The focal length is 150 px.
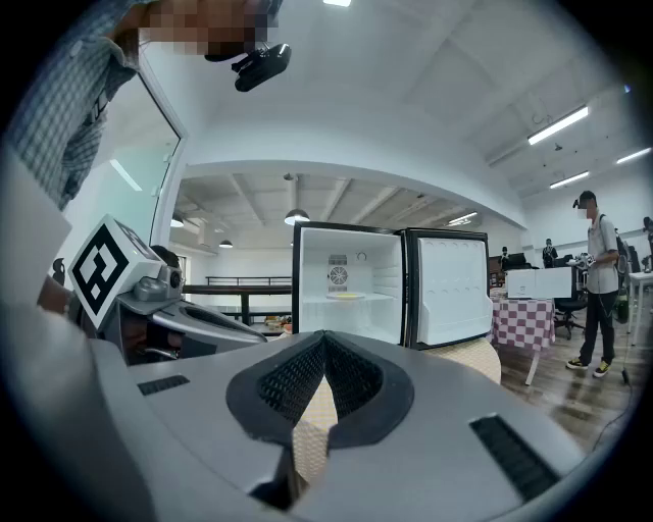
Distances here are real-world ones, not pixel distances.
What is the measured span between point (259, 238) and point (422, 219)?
5529mm

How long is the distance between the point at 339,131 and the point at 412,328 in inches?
75.37

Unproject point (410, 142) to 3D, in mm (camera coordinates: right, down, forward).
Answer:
(1136, -1567, 1649)

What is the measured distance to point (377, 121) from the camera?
61.09 inches

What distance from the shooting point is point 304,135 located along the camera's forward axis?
1.333 meters

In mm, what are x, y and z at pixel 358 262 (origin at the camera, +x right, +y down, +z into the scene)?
(154, 23, 733)

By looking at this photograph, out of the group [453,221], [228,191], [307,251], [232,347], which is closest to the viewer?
[232,347]

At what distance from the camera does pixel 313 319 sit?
2.157ft

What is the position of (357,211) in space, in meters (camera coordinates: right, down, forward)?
(1.045, -1.566, 5.050)

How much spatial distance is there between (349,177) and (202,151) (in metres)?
1.567

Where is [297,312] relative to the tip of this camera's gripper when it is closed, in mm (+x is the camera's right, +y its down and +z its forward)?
(-81, 113, 340)

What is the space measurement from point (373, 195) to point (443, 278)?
414.7 centimetres

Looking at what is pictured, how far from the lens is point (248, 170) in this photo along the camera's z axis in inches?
51.73

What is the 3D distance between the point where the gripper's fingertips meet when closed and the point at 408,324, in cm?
53.0

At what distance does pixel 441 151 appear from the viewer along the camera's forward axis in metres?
1.793

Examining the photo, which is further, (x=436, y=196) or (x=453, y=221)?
(x=453, y=221)

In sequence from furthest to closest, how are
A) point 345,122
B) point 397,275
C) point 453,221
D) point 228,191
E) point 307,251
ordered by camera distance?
1. point 453,221
2. point 228,191
3. point 345,122
4. point 307,251
5. point 397,275

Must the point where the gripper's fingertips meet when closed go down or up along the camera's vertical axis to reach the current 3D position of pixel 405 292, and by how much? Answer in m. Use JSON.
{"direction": "down", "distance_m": 0.076}

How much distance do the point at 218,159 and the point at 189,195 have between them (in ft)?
10.167

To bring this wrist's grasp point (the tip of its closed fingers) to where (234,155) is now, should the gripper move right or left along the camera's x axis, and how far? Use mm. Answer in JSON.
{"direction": "left", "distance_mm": 860}

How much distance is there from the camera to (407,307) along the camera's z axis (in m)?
0.513

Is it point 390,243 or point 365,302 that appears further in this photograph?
point 365,302

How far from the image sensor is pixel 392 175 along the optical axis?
154.0 centimetres

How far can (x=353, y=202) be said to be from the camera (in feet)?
14.745

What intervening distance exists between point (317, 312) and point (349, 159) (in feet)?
4.859

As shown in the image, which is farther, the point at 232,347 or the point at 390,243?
the point at 390,243

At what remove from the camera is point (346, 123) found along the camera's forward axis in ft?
4.763
